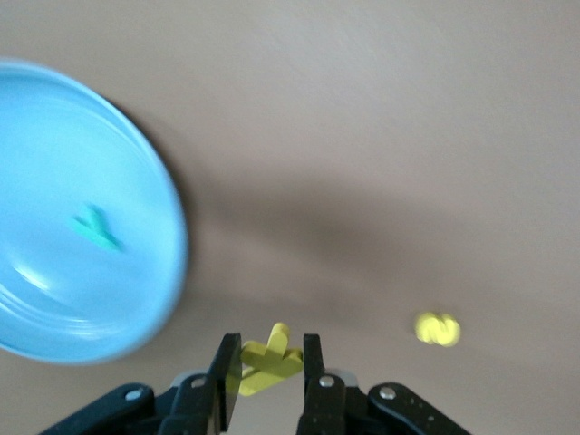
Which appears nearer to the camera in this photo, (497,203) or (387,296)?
(497,203)

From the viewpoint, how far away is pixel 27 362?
0.935ft

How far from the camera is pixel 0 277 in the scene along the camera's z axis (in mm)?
257

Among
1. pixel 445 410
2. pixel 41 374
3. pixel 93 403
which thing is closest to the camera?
pixel 93 403

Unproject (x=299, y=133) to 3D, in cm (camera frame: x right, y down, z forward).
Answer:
(0.4, -5.4, 21.8)

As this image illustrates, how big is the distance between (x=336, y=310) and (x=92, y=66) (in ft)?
0.74

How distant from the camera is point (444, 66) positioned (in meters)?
0.20

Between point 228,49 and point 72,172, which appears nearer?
point 228,49

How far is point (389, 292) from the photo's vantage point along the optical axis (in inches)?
9.40

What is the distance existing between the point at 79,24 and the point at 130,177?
0.319 ft

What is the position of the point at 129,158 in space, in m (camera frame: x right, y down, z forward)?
(-0.105, -0.041, 0.224)

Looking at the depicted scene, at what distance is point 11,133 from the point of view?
0.23m

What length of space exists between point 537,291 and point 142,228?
0.27 m

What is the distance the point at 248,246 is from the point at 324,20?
147mm

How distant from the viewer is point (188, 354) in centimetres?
26.7

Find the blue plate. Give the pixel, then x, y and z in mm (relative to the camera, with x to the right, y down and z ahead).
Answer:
(54, 299), at (-177, 58, 259)

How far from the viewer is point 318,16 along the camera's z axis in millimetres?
201

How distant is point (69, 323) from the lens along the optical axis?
25.7cm
